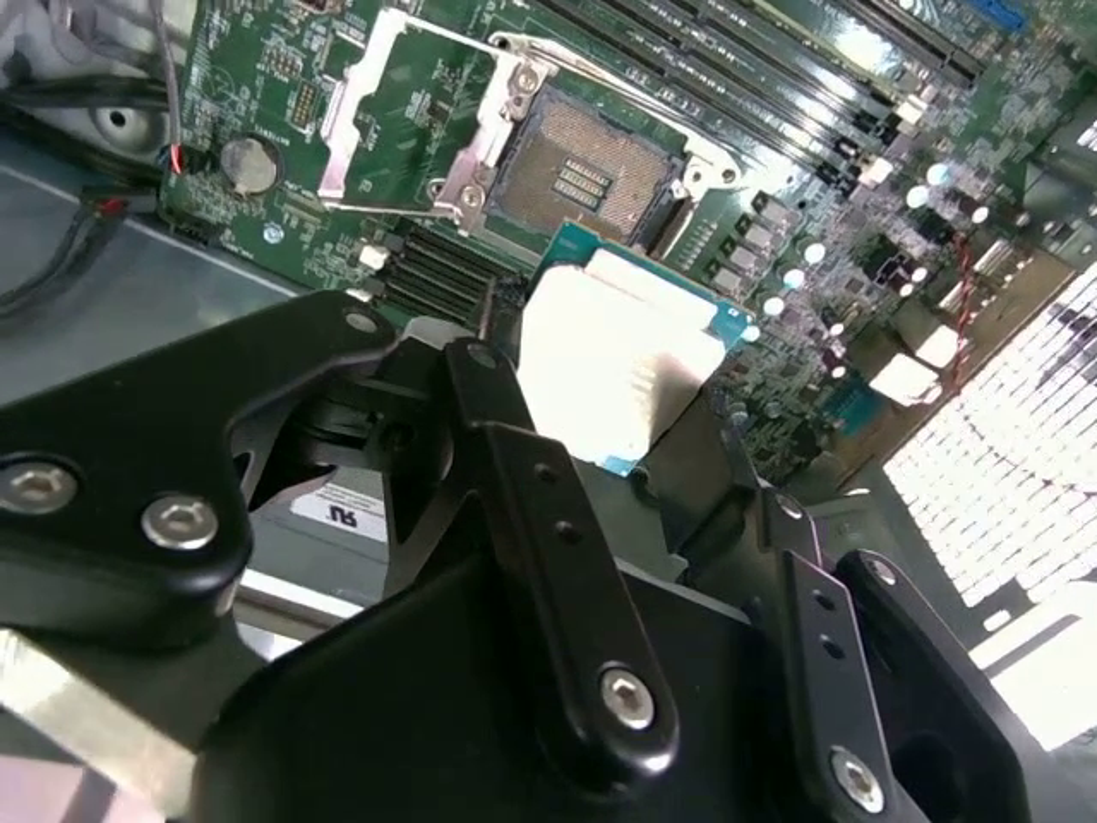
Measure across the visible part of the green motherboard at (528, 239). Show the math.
True span ≈ 32.1 cm
Edges: (211, 239), (1037, 239)
Span in the image = 1037 - 211 = 826 px
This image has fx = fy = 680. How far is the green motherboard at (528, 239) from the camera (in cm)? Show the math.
Depth = focal length · true span / span in the image = 680 · 32.1 / 826 = 26.4 cm
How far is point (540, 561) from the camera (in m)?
0.07
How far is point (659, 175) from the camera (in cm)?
25.3
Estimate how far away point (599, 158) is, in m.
0.25
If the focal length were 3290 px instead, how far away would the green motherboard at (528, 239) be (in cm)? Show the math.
Depth = focal length · true span / span in the image = 3290 · 32.1 / 826 = 127.9 cm
